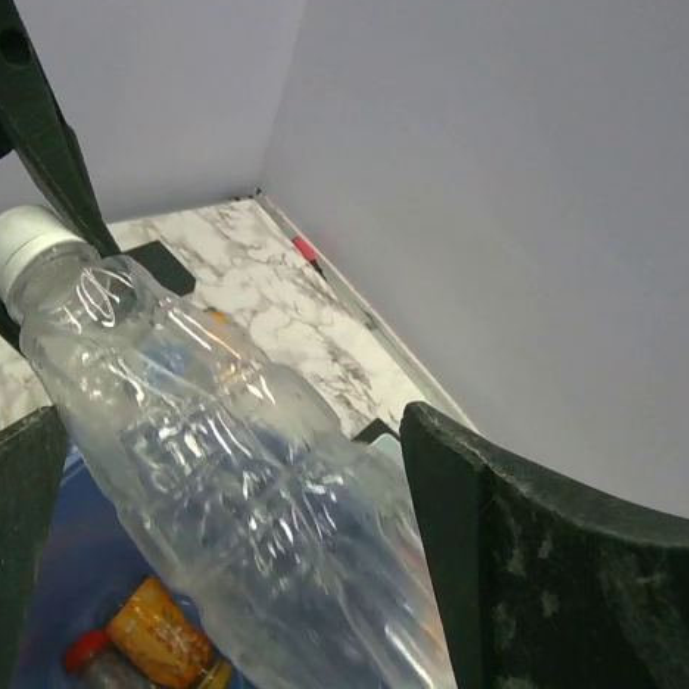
[request] Would the orange label at pixel 152,630 need a longer hook than the cap at pixel 21,233 to pull it in to the camera?
[reply] Yes.
[request] Which vertical rule-of-thirds line is the orange label at pixel 152,630 nearer to: right or left?
[reply] Left.
[request] Assuming x increases rightward, does the orange label at pixel 152,630 have a larger x-coordinate than the image's centre pixel?
[reply] No.
[request] Which fits the blank to make this false, farther from or closer to: 'the cap at pixel 21,233 is ___ the camera than the orange label at pixel 152,630'?
[reply] Farther from.
